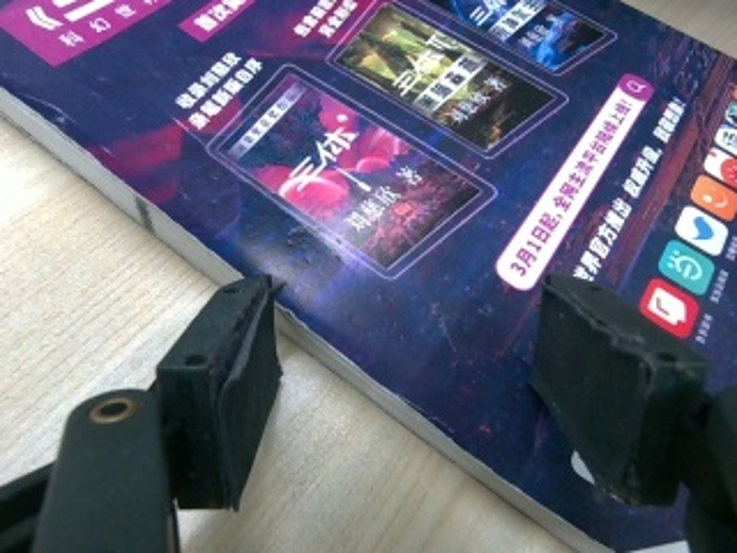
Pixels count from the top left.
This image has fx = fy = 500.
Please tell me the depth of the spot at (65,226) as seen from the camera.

11.7 centimeters

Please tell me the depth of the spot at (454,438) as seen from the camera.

8.6 centimeters

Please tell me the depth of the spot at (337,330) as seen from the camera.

9.2 centimeters

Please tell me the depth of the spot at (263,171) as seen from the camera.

10.8 centimeters

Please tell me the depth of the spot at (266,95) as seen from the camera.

12.5 centimeters

